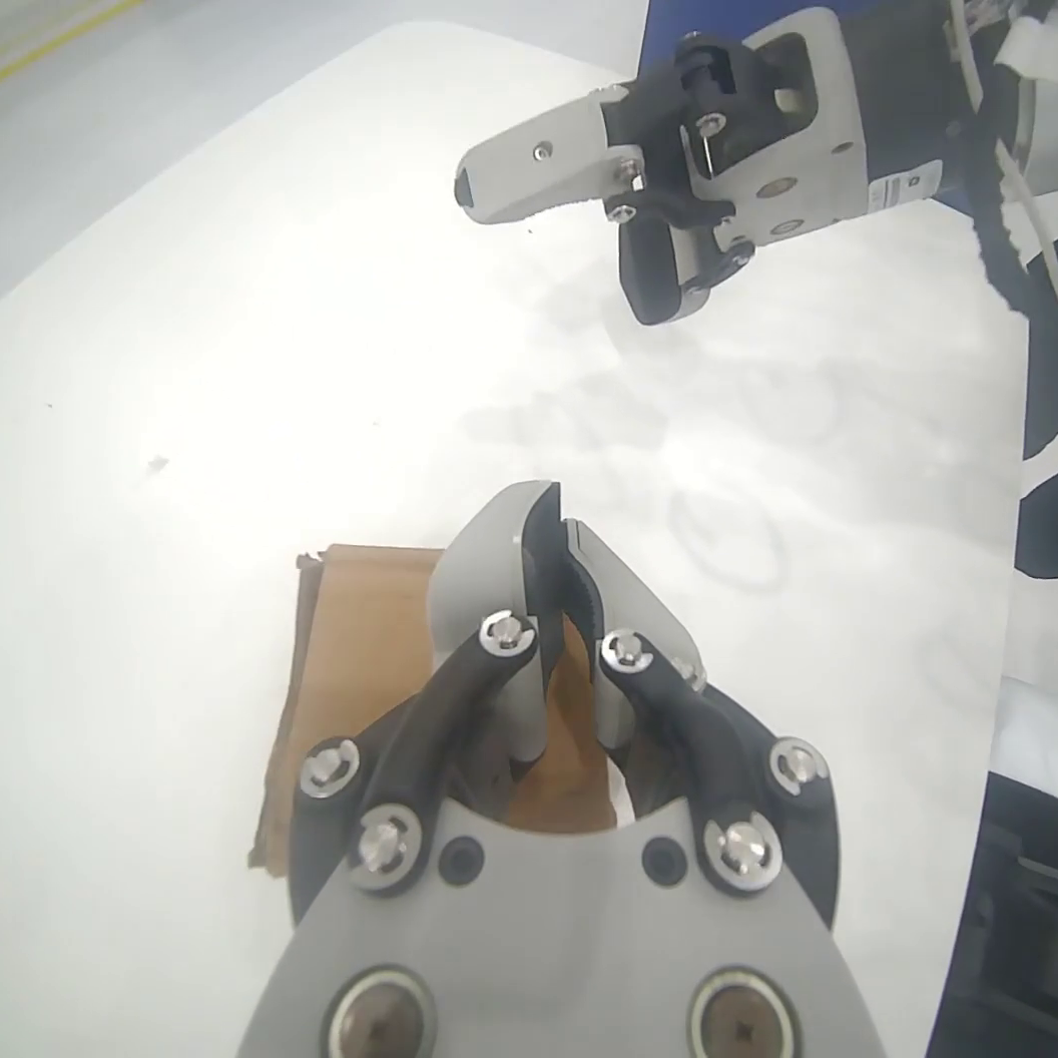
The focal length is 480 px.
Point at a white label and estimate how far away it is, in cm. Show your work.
Pixel: (912, 185)
Edges: (869, 199), (942, 175)
Span in the image = √((942 − 869)² + (199 − 175)²) = 77 px
True span ≈ 2.1 cm
Distance from the camera = focal length × true span ÷ span in the image = 480 × 2.1 ÷ 77 = 13.1 cm
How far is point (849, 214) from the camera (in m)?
0.15
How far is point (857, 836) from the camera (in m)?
0.19
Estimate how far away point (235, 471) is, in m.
0.23
